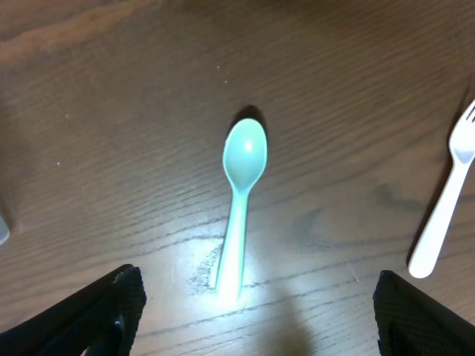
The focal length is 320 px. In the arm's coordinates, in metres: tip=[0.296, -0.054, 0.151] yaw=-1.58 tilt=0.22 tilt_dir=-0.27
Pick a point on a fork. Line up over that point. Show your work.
Fork: pixel (469, 132)
Where the gripper would land: (244, 179)
Error right in the image ≈ 0.173 m
Error up in the image ≈ 0.037 m
Image right, in the arm's axes = (cos(yaw), sin(yaw)) = (cos(-1.58), sin(-1.58)) = (-0.009, -1.000)
Image up, in the arm's axes = (-sin(yaw), cos(yaw)) = (1.000, -0.009)
Move = error right × image right + error up × image up = 0.173 × (-0.009, -1.000) + 0.037 × (1.000, -0.009) = (0.035, -0.173) m
New position = tip + move = (0.296, -0.054) + (0.035, -0.173) = (0.331, -0.227) m
Distance to move = √(0.035² + (-0.173)²) = 0.177 m
Lined up before moving (within 0.02 m)? 0.177 ≥ 0.02, so no
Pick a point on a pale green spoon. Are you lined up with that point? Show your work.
Pale green spoon: pixel (244, 154)
Where the gripper would land: (244, 179)
Error right in the image ≈ 0.001 m
Error up in the image ≈ 0.019 m
Image right, in the arm's axes = (cos(yaw), sin(yaw)) = (cos(-1.58), sin(-1.58)) = (-0.009, -1.000)
Image up, in the arm's axes = (-sin(yaw), cos(yaw)) = (1.000, -0.009)
Move = error right × image right + error up × image up = 0.001 × (-0.009, -1.000) + 0.019 × (1.000, -0.009) = (0.019, -0.001) m
New position = tip + move = (0.296, -0.054) + (0.019, -0.001) = (0.315, -0.055) m
Distance to move = √(0.019² + (-0.001)²) = 0.019 m
Lined up (within 0.02 m)? 0.019 < 0.02, so yes
